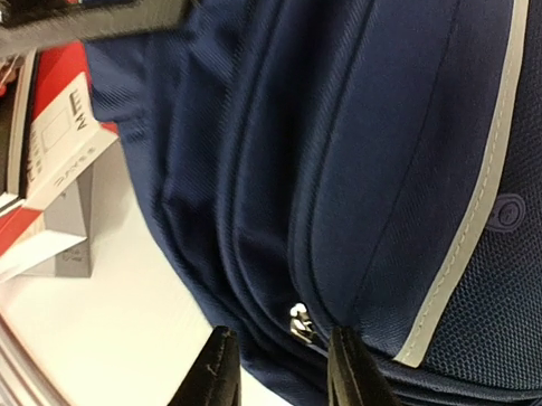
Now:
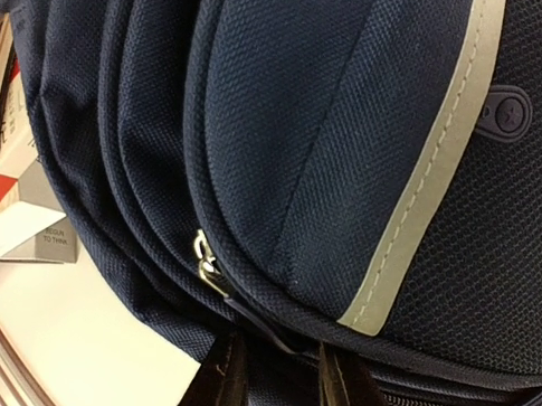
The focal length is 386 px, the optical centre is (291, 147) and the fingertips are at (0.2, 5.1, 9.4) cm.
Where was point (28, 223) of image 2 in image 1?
[50, 246]
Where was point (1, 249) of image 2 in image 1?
[21, 266]
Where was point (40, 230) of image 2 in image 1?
[60, 251]
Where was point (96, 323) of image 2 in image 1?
[110, 332]
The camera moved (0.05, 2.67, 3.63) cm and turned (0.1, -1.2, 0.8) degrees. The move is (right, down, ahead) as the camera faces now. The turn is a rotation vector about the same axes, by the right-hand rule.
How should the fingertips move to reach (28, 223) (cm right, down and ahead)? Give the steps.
In image 1: (50, 246)
Lens distortion: too large to triangulate
Depth by eye ≈ 21.4 cm
Right of the camera ≈ -17.6 cm
Down from the camera ≈ 5.1 cm
Offset = (right, down, depth) - fingertips = (-17.6, 5.1, 21.4) - (0.2, 5.1, 9.4) = (-17.8, 0.0, 12.0) cm
If I closed now, would that point be between the fingertips? no
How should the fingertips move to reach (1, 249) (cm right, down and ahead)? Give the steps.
In image 1: (21, 266)
Lens distortion: too large to triangulate
Depth by eye ≈ 22.8 cm
Right of the camera ≈ -22.0 cm
Down from the camera ≈ 7.8 cm
Offset = (right, down, depth) - fingertips = (-22.0, 7.8, 22.8) - (0.2, 5.1, 9.4) = (-22.2, 2.7, 13.4) cm
If I closed now, would that point be between the fingertips? no
